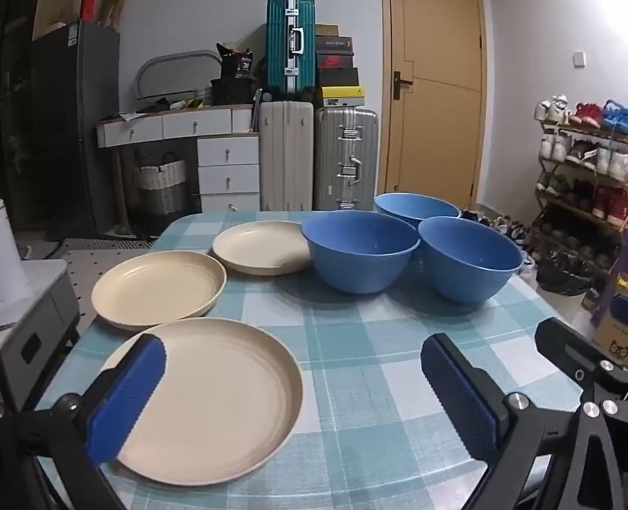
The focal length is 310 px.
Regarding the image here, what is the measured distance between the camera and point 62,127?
49.81 inches

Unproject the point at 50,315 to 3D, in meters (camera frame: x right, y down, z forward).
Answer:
(-0.626, 0.154, 0.521)

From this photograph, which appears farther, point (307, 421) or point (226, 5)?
point (226, 5)

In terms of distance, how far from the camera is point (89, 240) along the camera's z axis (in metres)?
1.59

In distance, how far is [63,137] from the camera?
1293 mm

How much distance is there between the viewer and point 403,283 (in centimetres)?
47.0

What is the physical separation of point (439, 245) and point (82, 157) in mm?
1910

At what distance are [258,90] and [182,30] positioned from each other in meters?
0.86

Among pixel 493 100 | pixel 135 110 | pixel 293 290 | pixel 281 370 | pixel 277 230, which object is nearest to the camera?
pixel 281 370

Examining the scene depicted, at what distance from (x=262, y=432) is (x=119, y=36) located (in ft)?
8.19

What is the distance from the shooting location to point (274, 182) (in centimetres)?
166.7

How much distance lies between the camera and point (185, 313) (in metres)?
0.38

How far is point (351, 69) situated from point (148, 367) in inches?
74.52

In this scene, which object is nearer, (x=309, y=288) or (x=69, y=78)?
(x=309, y=288)

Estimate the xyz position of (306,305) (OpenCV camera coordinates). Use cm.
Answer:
(-1.0, 6.8, 41.2)

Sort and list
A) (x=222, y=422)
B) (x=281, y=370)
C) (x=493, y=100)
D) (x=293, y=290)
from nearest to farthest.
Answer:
(x=222, y=422) → (x=281, y=370) → (x=293, y=290) → (x=493, y=100)

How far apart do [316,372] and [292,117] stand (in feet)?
4.87

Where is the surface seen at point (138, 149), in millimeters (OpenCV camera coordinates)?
(-1247, -751, 1833)

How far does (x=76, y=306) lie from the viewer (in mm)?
651

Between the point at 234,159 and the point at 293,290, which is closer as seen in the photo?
the point at 293,290

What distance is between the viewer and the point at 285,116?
59.33 inches

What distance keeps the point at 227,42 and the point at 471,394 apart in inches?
88.62

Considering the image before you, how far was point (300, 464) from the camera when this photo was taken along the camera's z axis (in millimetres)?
205
